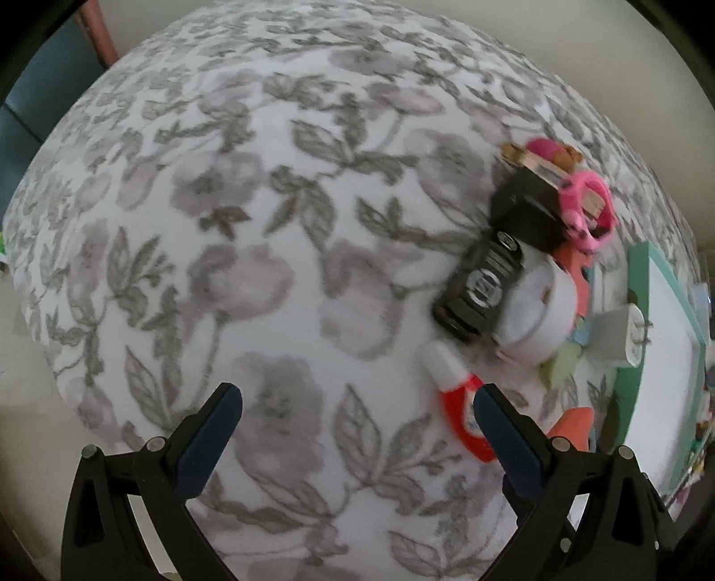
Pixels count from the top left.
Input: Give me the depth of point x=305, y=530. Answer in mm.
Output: 117
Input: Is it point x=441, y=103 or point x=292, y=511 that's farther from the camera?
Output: point x=441, y=103
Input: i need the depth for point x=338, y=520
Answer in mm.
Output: 120
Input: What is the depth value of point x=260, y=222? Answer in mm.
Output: 148
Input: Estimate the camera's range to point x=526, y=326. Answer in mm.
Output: 133
